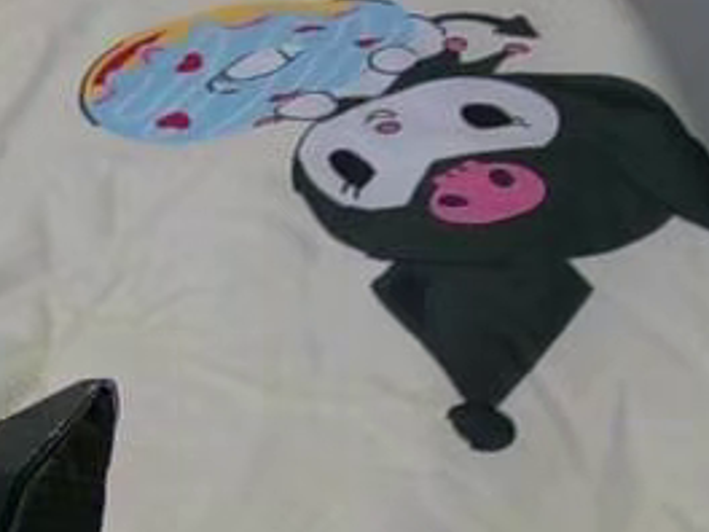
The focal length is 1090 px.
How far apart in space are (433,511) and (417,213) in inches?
4.87

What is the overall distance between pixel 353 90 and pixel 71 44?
137mm

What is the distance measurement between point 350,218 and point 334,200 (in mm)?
13

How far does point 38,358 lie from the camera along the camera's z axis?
30.4 centimetres

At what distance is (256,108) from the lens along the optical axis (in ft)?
1.360

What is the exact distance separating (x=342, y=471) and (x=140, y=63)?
0.252m

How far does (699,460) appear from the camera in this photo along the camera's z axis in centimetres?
25.5

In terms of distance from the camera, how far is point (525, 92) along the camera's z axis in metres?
0.408

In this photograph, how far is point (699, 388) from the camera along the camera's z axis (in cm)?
27.4

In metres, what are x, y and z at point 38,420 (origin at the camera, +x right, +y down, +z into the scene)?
(-0.028, 0.014, 0.097)

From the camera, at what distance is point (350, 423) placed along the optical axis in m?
0.273

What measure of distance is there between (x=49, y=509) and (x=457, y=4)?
42.2cm

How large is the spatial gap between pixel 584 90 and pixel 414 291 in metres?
0.136

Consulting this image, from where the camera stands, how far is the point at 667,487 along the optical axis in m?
0.249

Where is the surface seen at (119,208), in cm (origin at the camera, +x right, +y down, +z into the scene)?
(-7.9, -2.0, 36.8)

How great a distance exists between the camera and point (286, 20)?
47.9 cm

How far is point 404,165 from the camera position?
1.223 feet

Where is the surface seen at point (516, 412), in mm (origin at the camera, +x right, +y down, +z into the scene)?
(40, 36, 272)
